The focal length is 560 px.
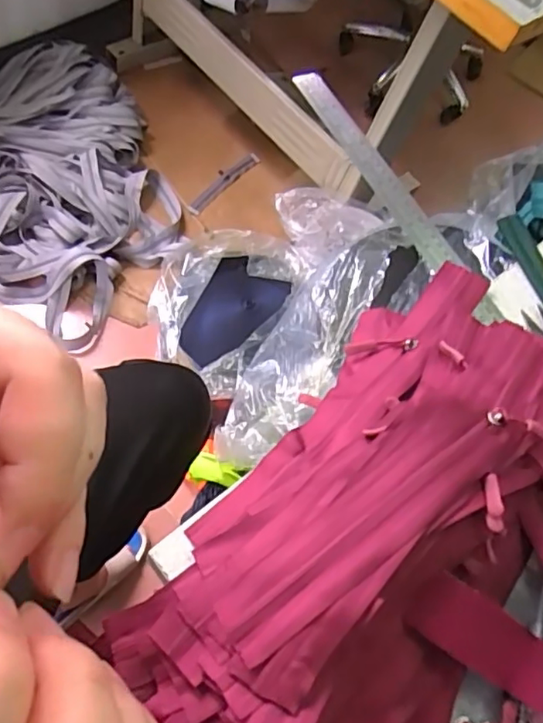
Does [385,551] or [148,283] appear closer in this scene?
[385,551]

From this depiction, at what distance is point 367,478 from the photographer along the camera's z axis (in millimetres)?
342

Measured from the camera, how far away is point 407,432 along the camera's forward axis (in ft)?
1.170

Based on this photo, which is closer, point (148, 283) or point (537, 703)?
point (537, 703)

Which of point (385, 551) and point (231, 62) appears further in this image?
point (231, 62)

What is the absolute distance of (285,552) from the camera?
327mm

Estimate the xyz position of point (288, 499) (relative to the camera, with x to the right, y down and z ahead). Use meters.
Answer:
(0.006, 0.084, 0.349)

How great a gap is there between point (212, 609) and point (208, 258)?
2.654 ft

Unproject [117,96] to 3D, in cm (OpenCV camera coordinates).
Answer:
(-37.2, -62.2, 128.3)

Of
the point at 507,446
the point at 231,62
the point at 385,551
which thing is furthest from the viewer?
the point at 231,62

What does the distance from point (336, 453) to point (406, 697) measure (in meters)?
0.140

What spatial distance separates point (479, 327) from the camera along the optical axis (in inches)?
18.41

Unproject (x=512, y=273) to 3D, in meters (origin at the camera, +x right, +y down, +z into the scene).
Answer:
(0.200, -0.077, 0.503)

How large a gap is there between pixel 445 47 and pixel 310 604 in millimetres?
956

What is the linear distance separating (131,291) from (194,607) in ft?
3.162

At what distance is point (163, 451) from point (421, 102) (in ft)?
4.684

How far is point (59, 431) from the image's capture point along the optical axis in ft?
0.427

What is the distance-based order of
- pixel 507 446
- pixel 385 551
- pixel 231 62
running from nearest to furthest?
pixel 385 551, pixel 507 446, pixel 231 62

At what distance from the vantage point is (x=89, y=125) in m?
1.231

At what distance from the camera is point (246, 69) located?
1175mm

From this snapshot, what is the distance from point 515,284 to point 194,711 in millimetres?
404

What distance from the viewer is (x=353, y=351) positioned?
442 mm

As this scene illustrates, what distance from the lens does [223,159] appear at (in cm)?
139.3
